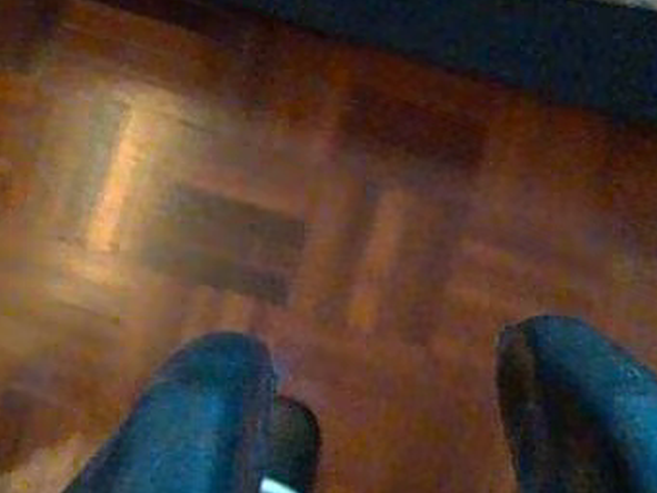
The spot at [577, 170] and the spot at [243, 409]: which is further from the camera? Tell me briefly.
Answer: I think the spot at [577, 170].
How far into the scene is the spot at [180, 316], counting from the camera (cm)? Tell me briefly.
Answer: Depth: 65.2 cm.
Camera distance of the spot at [37, 104] (cm)? Tell me briefly.
Answer: Estimated at 66.1 cm.
Report the depth value at the spot at [432, 218]. Give it in cm. Tell me briefly.
Answer: Close to 66.2 cm.
camera to the spot at [390, 478] distance pls
Give it in cm. Tell me briefly.
Answer: It's 64.4 cm away.
Camera-to-spot at [326, 287] range (cm)? Tell me briefly.
Answer: The camera is 65.7 cm from the spot at [326, 287].
What is the direct line distance between the spot at [577, 170] and the spot at [432, 218] (cm)? Tell me briefly.
Answer: I'd say 13.3 cm.
Give the 3D distance separating the spot at [243, 409] and the spot at [326, 287]. Give it in cm. Tell me briefly.
Answer: Looks like 58.0 cm.
